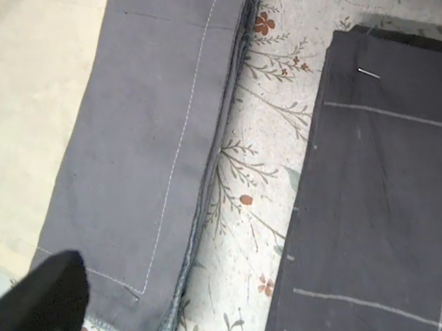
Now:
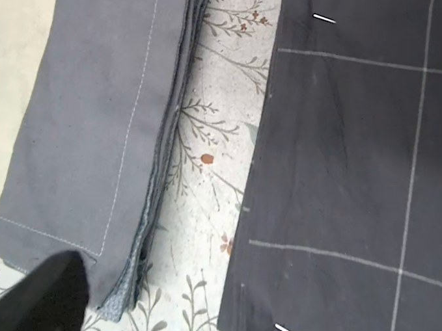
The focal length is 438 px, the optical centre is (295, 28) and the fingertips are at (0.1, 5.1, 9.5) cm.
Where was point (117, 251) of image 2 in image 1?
[160, 290]
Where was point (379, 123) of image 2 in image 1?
[422, 180]
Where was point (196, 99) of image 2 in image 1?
[236, 140]
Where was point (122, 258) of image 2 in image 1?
[165, 298]
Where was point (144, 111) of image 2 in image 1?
[188, 152]
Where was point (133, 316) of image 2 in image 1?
out of view
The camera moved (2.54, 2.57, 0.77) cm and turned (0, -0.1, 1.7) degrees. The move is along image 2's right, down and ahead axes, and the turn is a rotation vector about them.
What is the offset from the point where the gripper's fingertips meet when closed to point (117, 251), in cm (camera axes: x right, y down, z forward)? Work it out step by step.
Match in image 1: (160, 290)
Lens distortion: small
Without the rotation = (160, 290) rotated by (0, 0.1, -1.7) degrees = (169, 294)
Shift in x = 169 - 117 = 52 px
Pixels from centre = 169 - 295 = -126 px
Depth = (focal length · move right - pixels from centre · move ahead) / shift = (438 · 2.54 - (-126) · 0.77) / 52 = (1112.52 - (-97.02)) / 52 = 1209.54 / 52 = 23.3 cm
Right of the camera ≈ -9.4 cm
Down from the camera ≈ 11.1 cm
Offset = (right, down, depth) - fingertips = (-9.4, 11.1, 23.3) - (0.1, 5.1, 9.5) = (-9.5, 6.0, 13.8) cm
Between the fingers? no
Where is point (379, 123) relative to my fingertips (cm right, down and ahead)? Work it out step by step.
Match in image 1: (422, 180)
Lens distortion: small, but non-square pixels can throw off triangulation
Depth by eye ≈ 21.0 cm
Right of the camera ≈ 4.1 cm
Down from the camera ≈ 4.3 cm
Offset = (right, down, depth) - fingertips = (4.1, 4.3, 21.0) - (0.1, 5.1, 9.5) = (4.0, -0.8, 11.5) cm
Between the fingers? no
